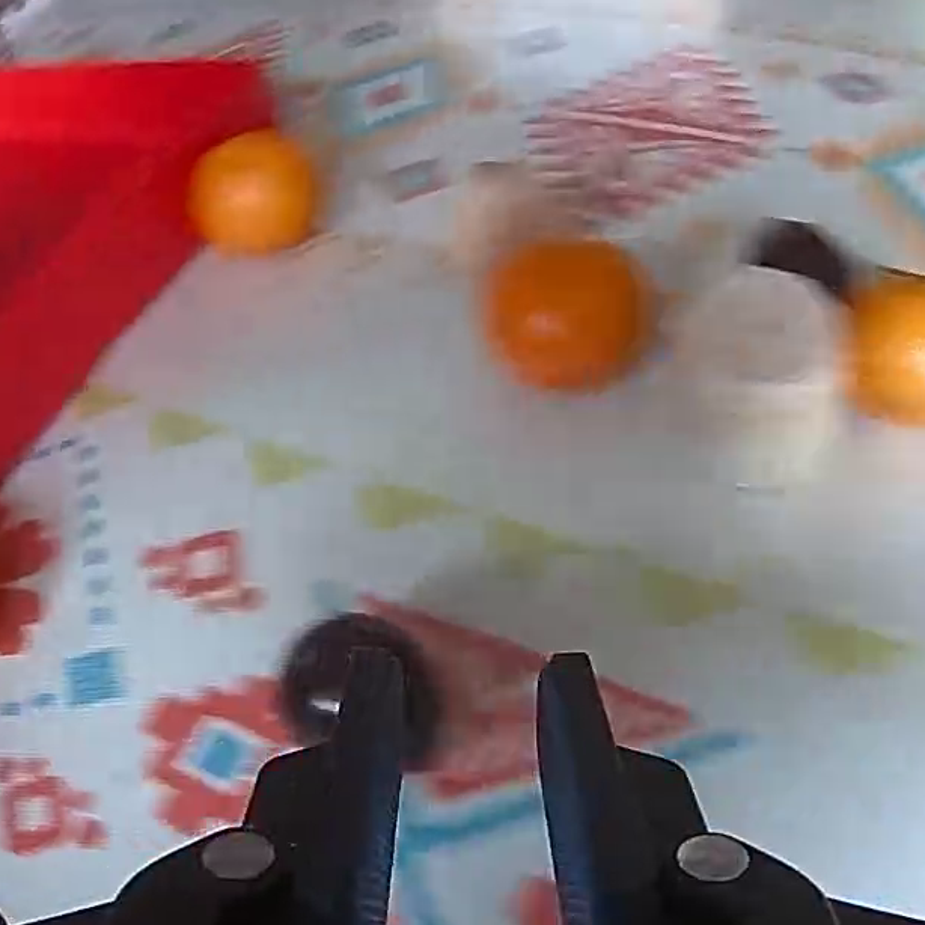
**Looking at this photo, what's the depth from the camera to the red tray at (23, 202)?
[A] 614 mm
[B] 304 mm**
[B] 304 mm

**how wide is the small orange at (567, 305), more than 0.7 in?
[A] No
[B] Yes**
[B] Yes

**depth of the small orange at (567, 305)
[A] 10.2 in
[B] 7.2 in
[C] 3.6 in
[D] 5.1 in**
[B] 7.2 in

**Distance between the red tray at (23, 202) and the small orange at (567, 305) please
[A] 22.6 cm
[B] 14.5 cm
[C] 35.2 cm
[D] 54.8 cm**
[A] 22.6 cm

